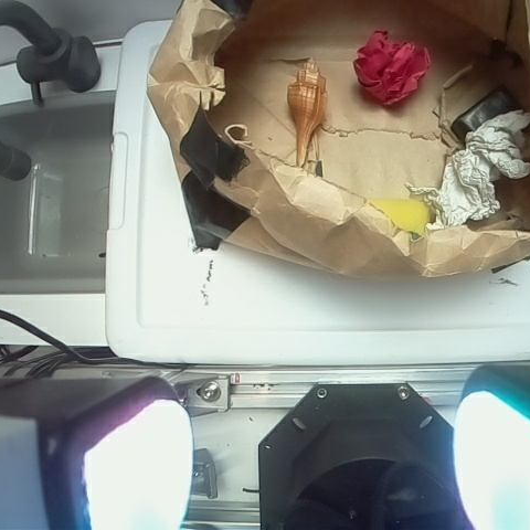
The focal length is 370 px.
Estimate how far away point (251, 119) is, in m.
0.307
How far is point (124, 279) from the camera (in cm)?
29.8
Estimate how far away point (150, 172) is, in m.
0.304
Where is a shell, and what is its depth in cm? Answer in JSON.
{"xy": [307, 105], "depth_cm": 28.1}
